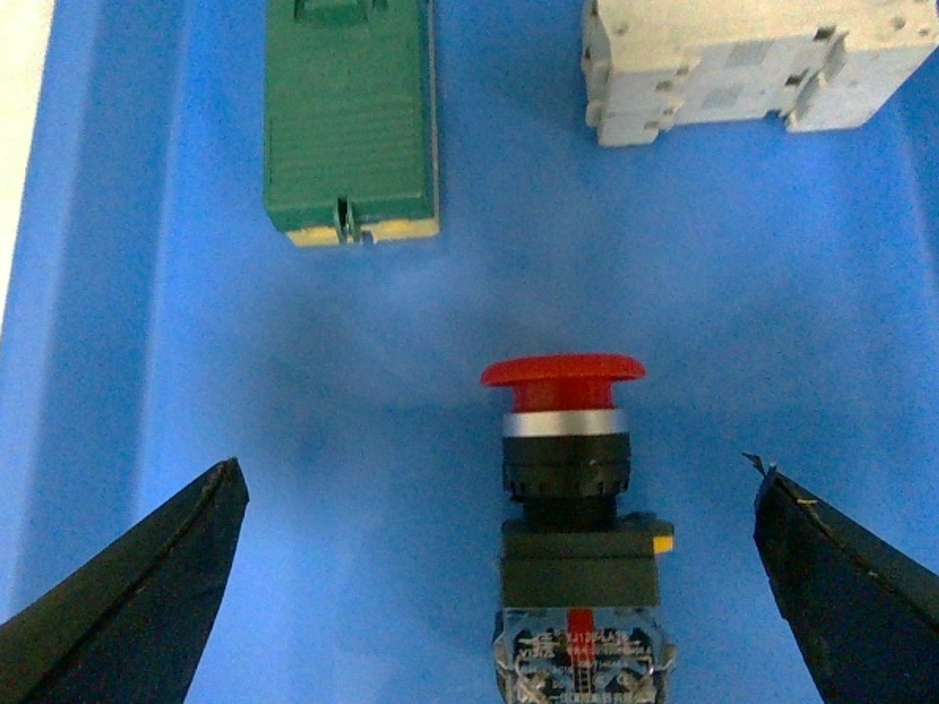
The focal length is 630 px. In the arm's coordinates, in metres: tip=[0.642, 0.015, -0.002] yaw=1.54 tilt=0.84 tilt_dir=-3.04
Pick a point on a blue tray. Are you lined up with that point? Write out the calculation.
Blue tray: pixel (751, 258)
Spot straight below the gripper: (494, 484)
Error right in the picture ≈ 0.068 m
Error up in the picture ≈ 0.061 m
Picture right, in the arm's axes = (cos(yaw), sin(yaw)) = (cos(1.54), sin(1.54)) = (0.031, 1.000)
Picture up, in the arm's axes = (-sin(yaw), cos(yaw)) = (-1.000, 0.031)
Move = error right × picture right + error up × picture up = 0.068 × (0.031, 1.000) + 0.061 × (-1.000, 0.031) = (-0.059, 0.070) m
New position = tip + move = (0.642, 0.015) + (-0.059, 0.070) = (0.583, 0.085) m
Length of the move = √((-0.059)² + 0.070²) = 0.092 m
Lined up (within 0.02 m)? 0.092 ≥ 0.02, so no
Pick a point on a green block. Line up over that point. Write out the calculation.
Green block: pixel (351, 171)
Spot straight below the gripper: (494, 484)
Error right in the picture ≈ -0.035 m
Error up in the picture ≈ 0.075 m
Picture right, in the arm's axes = (cos(yaw), sin(yaw)) = (cos(1.54), sin(1.54)) = (0.031, 1.000)
Picture up, in the arm's axes = (-sin(yaw), cos(yaw)) = (-1.000, 0.031)
Move = error right × picture right + error up × picture up = -0.035 × (0.031, 1.000) + 0.075 × (-1.000, 0.031) = (-0.076, -0.033) m
New position = tip + move = (0.642, 0.015) + (-0.076, -0.033) = (0.566, -0.018) m
Length of the move = √((-0.076)² + (-0.033)²) = 0.083 m
Lined up to begin with (within 0.02 m)? 0.083 ≥ 0.02, so no
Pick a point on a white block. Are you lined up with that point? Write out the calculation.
White block: pixel (703, 33)
Spot straight below the gripper: (494, 484)
Error right in the picture ≈ 0.049 m
Error up in the picture ≈ 0.100 m
Picture right, in the arm's axes = (cos(yaw), sin(yaw)) = (cos(1.54), sin(1.54)) = (0.031, 1.000)
Picture up, in the arm's axes = (-sin(yaw), cos(yaw)) = (-1.000, 0.031)
Move = error right × picture right + error up × picture up = 0.049 × (0.031, 1.000) + 0.100 × (-1.000, 0.031) = (-0.098, 0.052) m
New position = tip + move = (0.642, 0.015) + (-0.098, 0.052) = (0.544, 0.067) m
Length of the move = √((-0.098)² + 0.052²) = 0.111 m
Lined up (within 0.02 m)? 0.111 ≥ 0.02, so no
